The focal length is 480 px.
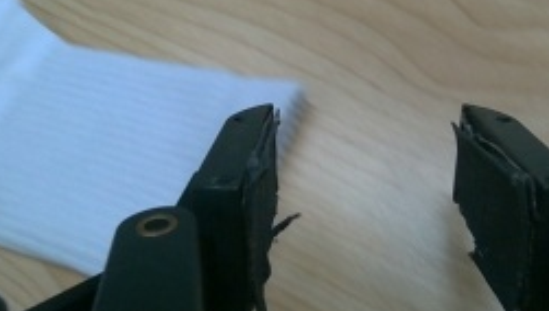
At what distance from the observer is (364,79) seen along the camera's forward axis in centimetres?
14.9

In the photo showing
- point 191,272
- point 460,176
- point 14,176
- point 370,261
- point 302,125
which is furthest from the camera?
point 14,176

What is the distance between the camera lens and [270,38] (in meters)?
0.165

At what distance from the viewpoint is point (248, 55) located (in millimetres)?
165

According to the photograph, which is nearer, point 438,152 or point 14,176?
point 438,152

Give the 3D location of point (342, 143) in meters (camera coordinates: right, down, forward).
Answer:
(0.021, -0.004, 0.143)

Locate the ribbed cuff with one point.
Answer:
[62,150]

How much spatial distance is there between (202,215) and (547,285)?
0.179 feet

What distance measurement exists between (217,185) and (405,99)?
0.282 ft

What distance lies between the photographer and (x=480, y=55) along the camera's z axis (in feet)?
0.461

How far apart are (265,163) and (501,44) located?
3.74 inches

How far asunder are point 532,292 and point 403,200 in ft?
0.200

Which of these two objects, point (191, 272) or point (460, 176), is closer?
point (191, 272)

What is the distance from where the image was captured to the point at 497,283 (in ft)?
0.265

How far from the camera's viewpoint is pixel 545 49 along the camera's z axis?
135mm

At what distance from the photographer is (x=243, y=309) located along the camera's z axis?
0.079m

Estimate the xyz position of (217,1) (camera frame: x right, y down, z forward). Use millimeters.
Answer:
(-21, -58, 178)

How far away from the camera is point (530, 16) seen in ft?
0.461
